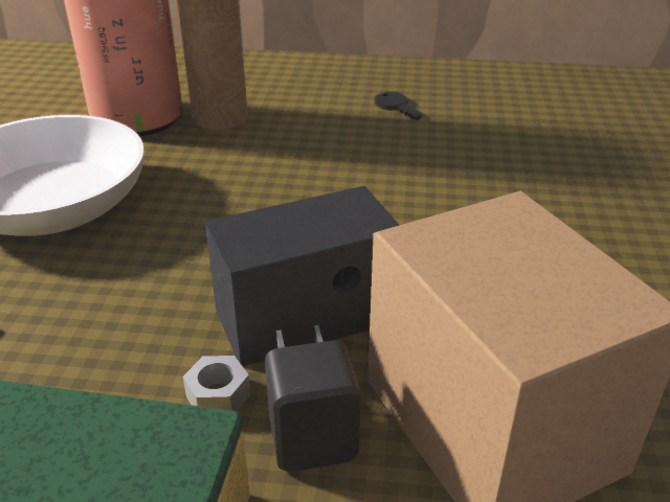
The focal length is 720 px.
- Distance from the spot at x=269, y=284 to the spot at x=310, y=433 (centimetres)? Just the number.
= 5.5
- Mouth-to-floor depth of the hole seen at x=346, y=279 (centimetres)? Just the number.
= 1.0
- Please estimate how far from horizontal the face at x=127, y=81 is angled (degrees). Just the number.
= 90
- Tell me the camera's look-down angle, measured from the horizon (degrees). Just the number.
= 36
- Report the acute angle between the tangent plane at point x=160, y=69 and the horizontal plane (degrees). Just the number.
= 90
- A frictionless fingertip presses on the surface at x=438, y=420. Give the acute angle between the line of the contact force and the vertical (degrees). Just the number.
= 90
